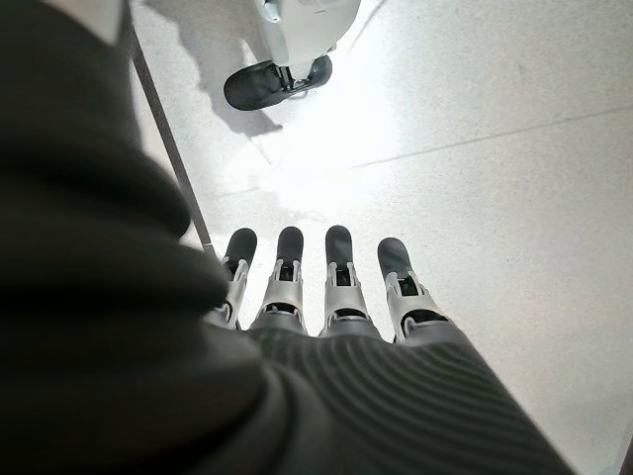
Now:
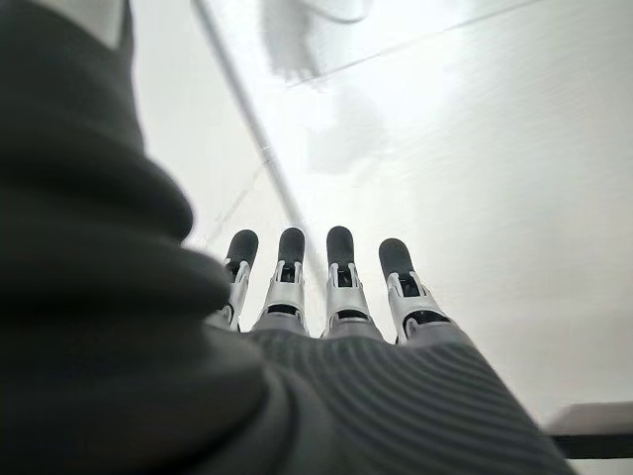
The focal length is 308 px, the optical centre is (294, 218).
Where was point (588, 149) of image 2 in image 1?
[490, 263]
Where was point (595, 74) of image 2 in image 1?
[489, 204]
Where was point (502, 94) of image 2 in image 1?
[420, 213]
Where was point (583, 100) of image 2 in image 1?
[481, 223]
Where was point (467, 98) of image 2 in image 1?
[392, 214]
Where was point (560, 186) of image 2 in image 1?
[471, 293]
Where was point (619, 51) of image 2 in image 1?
[505, 189]
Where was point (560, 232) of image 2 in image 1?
[476, 334]
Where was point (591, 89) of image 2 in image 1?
[487, 215]
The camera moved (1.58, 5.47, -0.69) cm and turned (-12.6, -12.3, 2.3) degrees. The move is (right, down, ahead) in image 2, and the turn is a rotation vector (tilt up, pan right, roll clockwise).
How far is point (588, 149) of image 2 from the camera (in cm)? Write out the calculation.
In image 1: (490, 263)
Lens distortion: too large to triangulate
Depth ≈ 50.8 cm
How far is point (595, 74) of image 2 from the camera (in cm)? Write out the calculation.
In image 1: (489, 204)
Lens distortion: too large to triangulate
Depth ≈ 46.0 cm
